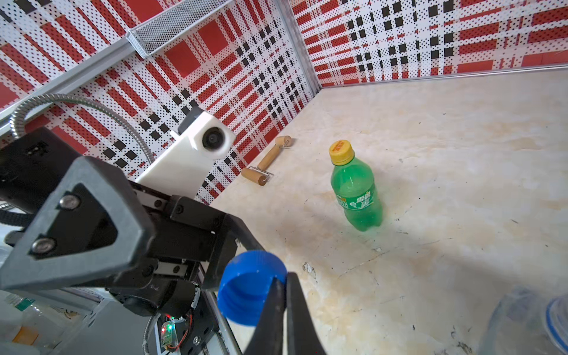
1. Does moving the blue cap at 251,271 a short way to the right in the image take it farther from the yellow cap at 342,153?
No.
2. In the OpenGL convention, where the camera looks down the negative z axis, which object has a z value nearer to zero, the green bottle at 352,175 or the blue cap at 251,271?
The blue cap.
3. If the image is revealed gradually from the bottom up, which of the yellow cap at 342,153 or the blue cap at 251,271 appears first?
The blue cap.
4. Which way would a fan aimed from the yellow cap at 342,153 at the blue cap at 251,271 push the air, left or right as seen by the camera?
Left.
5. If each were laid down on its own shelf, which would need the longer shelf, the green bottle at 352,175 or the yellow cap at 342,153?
The green bottle.
